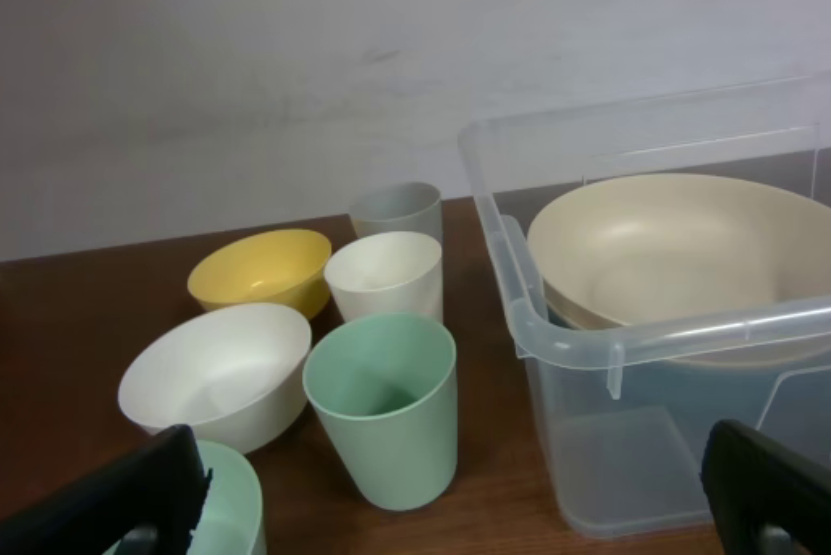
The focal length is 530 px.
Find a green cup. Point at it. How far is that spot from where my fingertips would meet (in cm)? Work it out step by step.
Where the fingertips would meet: pixel (454, 451), depth ≈ 9.5 cm
Green cup: pixel (380, 379), depth ≈ 29.6 cm
Forward = object depth − fingertip depth = 29.6 − 9.5 = 20.1 cm
Right of the fingertips ≈ -4.4 cm
Down from the fingertips ≈ 3.1 cm
Distance = √(forward² + right² + down²) = √(20.1² + (-4.4)² + 3.1²) = 20.8 cm
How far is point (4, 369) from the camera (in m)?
0.430
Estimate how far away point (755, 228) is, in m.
0.378
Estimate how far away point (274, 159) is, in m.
0.583
